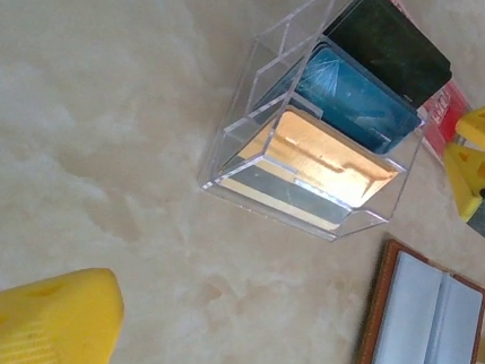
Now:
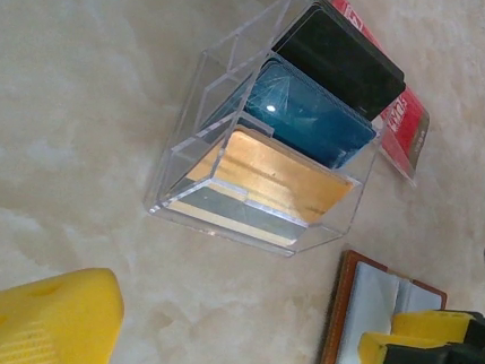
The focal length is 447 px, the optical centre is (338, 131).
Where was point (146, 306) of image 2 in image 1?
[197, 278]
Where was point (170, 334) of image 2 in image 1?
[218, 306]
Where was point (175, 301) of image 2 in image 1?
[224, 275]
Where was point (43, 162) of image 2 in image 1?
[109, 135]
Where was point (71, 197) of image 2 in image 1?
[133, 169]
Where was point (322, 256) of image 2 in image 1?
[364, 243]
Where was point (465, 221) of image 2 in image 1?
out of view
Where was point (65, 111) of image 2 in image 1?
[129, 88]
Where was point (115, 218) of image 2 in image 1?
[172, 192]
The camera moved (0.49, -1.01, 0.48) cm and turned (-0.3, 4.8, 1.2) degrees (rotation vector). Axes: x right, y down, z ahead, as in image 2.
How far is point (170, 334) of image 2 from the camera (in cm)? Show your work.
Same point in image 1: (218, 306)
Lens distortion: small
Corrected for the turn = (218, 306) rotated by (0.3, -4.8, -1.2) degrees = (181, 311)
Disparity in y = 311 − 334 = -23 px
Pixels from centre = 311 − 131 = 180 px
Depth = (focal length × move down − pixels from centre × move ahead) / disparity = (447 × (-1.01) − 180 × 0.48) / (-23) = (-451.47 − 86.4) / (-23) = -537.87 / (-23) = 23.4 cm
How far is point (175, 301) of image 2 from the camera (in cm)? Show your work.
Same point in image 1: (224, 275)
Lens distortion: small
Corrected for the turn = (224, 275) rotated by (0.3, -4.8, -1.2) degrees = (187, 279)
Disparity in y = 279 − 301 = -22 px
Pixels from centre = 279 − 131 = 148 px
Depth = (focal length × move down − pixels from centre × move ahead) / disparity = (447 × (-1.01) − 148 × 0.48) / (-22) = (-451.47 − 71.04) / (-22) = -522.51 / (-22) = 23.8 cm
